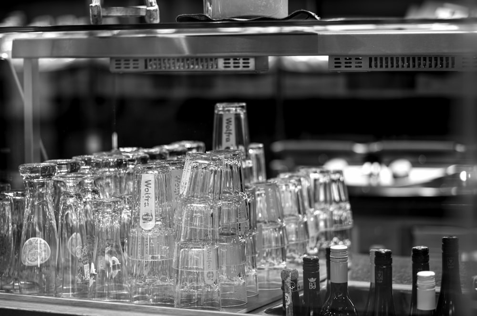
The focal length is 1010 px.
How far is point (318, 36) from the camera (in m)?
1.870
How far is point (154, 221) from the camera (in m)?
1.871
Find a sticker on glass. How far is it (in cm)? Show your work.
Pixel: (147, 202)
Edges: (147, 174), (147, 230)
Size in the image = 230 - 174 = 56 px
Real size ≈ 10.2 cm
Depth = focal length × real size / size in the image = 1010 × 10.2 / 56 = 184.0 cm
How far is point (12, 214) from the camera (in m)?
1.974
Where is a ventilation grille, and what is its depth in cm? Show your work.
Pixel: (187, 64)
Edges: (109, 65), (267, 64)
Size in the image = √((267 - 109)² + (65 - 64)²) = 158 px
Real size ≈ 32.3 cm
Depth = focal length × real size / size in the image = 1010 × 32.3 / 158 = 206.5 cm
